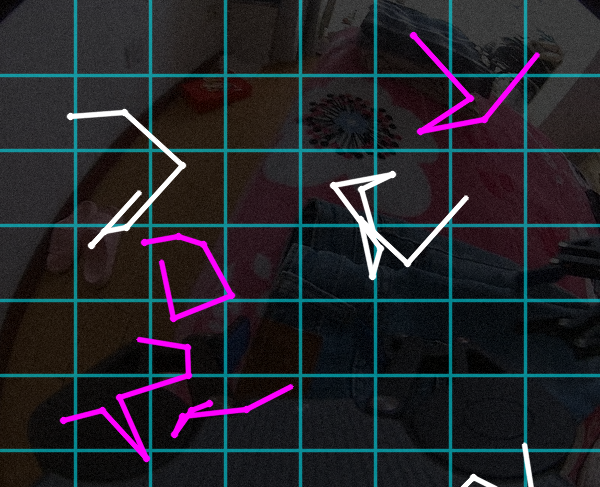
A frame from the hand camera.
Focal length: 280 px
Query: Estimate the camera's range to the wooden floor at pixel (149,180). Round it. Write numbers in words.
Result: Thirty-two inches.
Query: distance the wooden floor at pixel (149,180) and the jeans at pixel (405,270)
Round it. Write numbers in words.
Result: Thirty-five inches.
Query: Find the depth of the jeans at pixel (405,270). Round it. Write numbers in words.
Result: Eight inches.
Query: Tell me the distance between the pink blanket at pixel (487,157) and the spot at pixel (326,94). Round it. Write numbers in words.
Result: Eleven inches.
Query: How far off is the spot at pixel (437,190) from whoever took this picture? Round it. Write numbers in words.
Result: Twelve inches.
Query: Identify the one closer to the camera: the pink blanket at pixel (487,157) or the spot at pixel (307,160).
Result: The spot at pixel (307,160).
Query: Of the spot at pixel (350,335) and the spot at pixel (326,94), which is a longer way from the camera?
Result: The spot at pixel (326,94).
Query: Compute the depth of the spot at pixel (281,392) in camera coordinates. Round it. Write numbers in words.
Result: Six inches.
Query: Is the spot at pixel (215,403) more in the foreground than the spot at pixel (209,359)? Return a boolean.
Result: True
